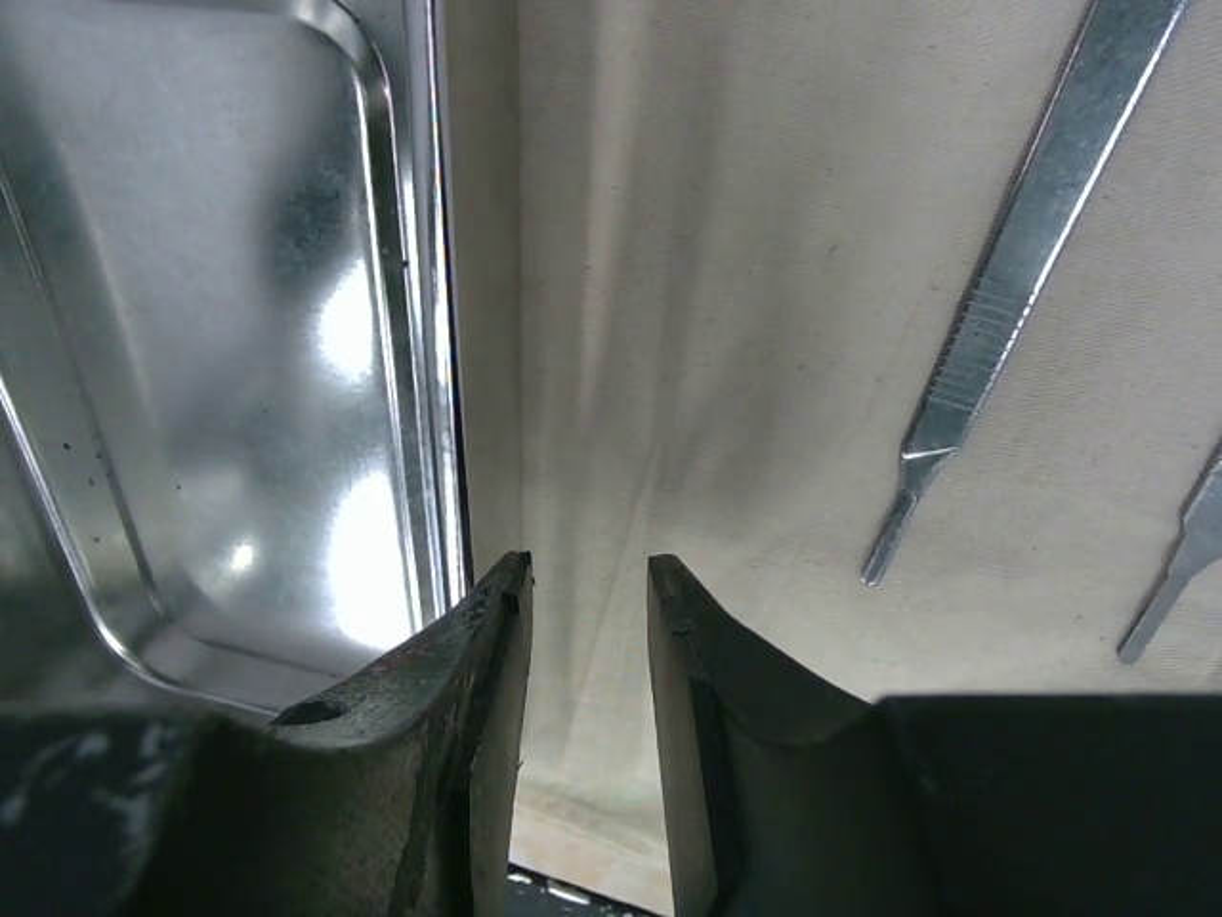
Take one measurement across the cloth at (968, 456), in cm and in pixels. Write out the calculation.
Actual size ≈ 12.4 cm
Edge pixels: (524, 456), (1209, 456)
Apparent size = 1209 - 524 = 685 px
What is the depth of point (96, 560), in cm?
22.0
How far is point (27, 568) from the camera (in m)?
0.217
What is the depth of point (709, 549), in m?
0.160
